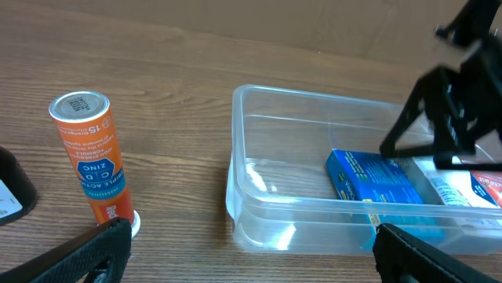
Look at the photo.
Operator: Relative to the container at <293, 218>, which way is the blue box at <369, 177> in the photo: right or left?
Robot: Right
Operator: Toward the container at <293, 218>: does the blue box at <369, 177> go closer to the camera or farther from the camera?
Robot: Closer
